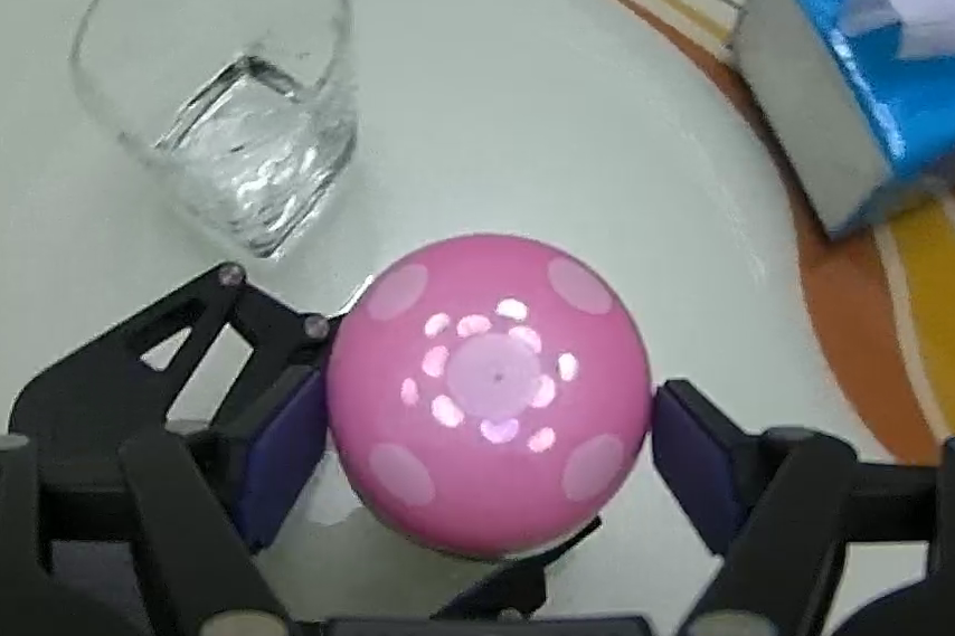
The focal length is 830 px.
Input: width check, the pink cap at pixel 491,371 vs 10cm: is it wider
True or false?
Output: false
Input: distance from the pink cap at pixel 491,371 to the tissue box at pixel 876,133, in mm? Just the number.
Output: 192
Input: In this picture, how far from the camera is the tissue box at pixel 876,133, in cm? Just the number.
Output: 25.9
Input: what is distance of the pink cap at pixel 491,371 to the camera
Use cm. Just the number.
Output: 12.7
